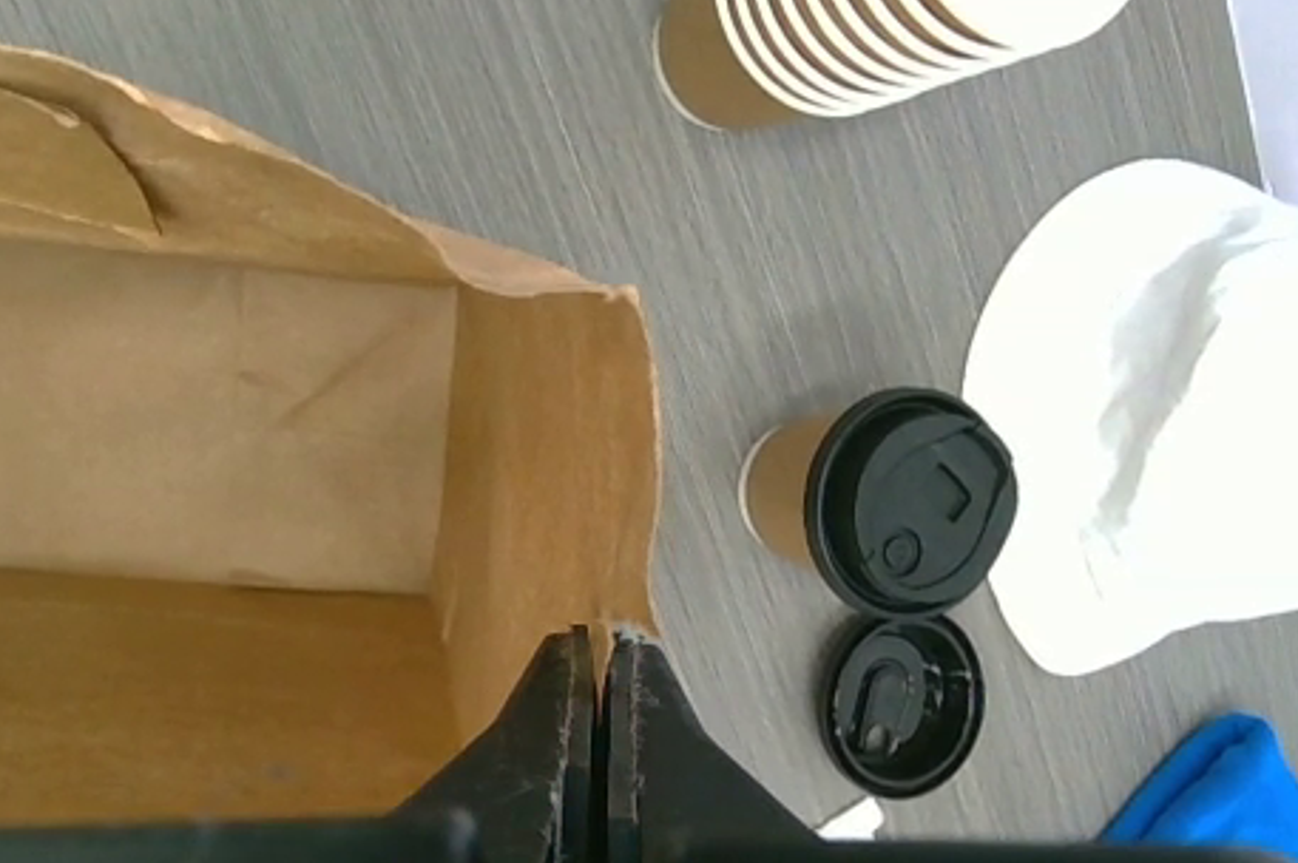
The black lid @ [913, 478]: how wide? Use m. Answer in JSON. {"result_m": 0.081}
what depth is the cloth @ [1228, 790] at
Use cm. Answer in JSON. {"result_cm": 58.4}
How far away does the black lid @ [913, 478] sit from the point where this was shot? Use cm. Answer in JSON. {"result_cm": 40.8}
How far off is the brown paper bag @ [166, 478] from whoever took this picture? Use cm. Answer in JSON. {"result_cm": 39.7}
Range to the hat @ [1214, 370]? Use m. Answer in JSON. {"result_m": 0.452}
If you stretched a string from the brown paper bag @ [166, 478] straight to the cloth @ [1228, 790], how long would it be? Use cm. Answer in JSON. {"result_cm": 54.1}
